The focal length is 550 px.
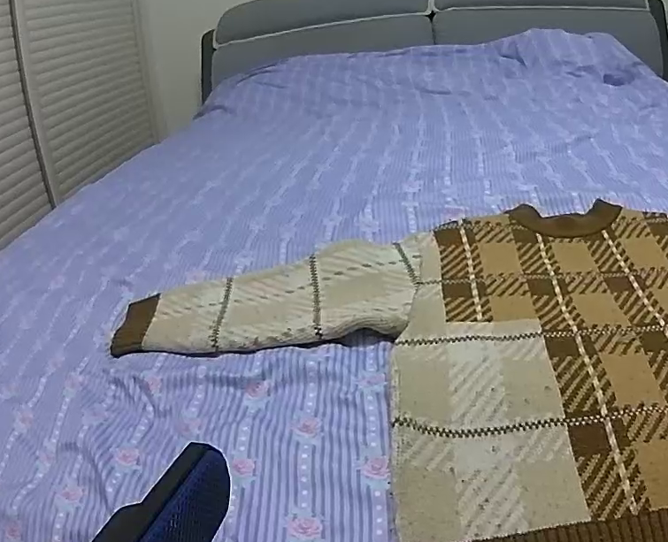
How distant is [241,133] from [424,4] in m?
1.105

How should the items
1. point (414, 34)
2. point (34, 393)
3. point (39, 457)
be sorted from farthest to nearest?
point (414, 34), point (34, 393), point (39, 457)

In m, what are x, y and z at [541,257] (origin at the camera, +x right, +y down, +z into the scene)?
(0.212, -0.015, 0.532)

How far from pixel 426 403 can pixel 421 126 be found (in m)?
0.807

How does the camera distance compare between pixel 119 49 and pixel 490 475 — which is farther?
pixel 119 49

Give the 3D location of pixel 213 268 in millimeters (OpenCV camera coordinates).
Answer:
(-144, -4, 636)

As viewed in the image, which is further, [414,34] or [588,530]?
[414,34]

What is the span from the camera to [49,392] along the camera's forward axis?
0.499 meters

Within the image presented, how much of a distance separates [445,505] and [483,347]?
0.141 metres

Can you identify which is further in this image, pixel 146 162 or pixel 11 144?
pixel 11 144

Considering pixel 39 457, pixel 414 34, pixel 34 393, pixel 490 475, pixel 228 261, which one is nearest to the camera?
pixel 490 475

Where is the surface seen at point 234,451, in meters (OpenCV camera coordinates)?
(-0.080, 0.135, 0.396)

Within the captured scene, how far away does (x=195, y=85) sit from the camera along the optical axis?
2.482 meters

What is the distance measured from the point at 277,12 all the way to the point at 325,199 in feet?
5.320

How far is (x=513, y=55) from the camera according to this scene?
62.48 inches

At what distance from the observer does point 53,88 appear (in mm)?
1782

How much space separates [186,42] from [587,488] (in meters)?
2.591

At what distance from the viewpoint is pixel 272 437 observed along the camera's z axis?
40.2cm

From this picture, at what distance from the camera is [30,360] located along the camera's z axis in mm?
555

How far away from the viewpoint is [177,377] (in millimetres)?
475

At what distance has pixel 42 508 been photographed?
1.197 feet

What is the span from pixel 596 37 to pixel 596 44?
0.215ft

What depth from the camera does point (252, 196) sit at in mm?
844
